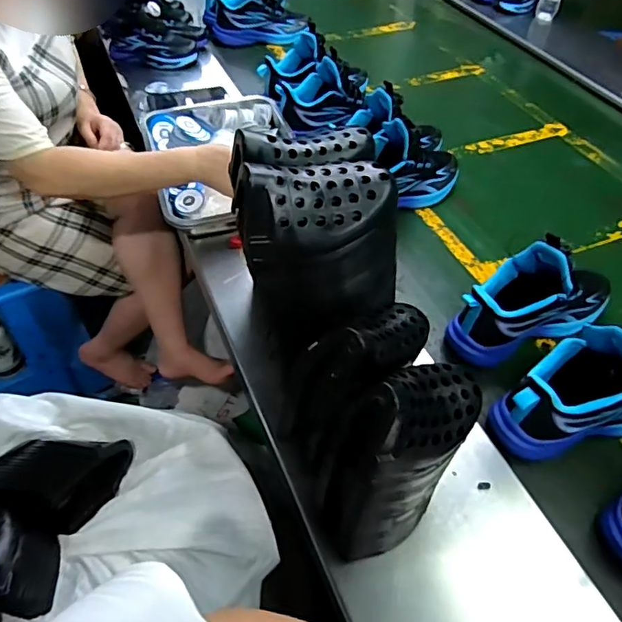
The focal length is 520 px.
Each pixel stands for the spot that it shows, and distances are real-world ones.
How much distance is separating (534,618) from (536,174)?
816 mm

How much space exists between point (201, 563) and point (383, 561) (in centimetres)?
18.1

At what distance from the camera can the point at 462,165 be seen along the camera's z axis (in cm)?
105.2

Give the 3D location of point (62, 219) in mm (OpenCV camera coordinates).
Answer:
(-462, -170, 959)

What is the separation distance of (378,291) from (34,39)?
72.7 cm

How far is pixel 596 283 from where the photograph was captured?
0.756m

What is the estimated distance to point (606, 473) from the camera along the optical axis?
63.9 centimetres

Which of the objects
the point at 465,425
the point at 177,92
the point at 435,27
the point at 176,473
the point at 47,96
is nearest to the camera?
the point at 465,425

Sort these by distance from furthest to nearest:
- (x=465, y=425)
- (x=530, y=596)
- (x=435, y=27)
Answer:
(x=435, y=27) > (x=530, y=596) > (x=465, y=425)

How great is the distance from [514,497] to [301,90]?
2.743ft

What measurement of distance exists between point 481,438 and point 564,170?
2.281 ft

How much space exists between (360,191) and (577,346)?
0.331 m

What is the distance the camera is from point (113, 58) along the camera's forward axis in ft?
4.127

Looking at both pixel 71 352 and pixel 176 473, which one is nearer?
pixel 176 473

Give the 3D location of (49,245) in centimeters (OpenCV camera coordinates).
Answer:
(-48.4, -12.2, 95.1)

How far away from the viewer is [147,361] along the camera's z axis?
54.08 inches

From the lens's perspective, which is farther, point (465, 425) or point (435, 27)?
point (435, 27)

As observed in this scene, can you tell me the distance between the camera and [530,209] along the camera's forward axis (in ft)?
3.195

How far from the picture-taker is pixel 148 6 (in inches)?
46.56

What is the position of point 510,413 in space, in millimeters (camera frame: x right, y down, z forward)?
(232, 119, 617)

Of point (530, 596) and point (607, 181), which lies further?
point (607, 181)

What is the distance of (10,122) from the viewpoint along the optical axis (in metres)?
0.678

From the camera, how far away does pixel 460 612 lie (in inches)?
20.13
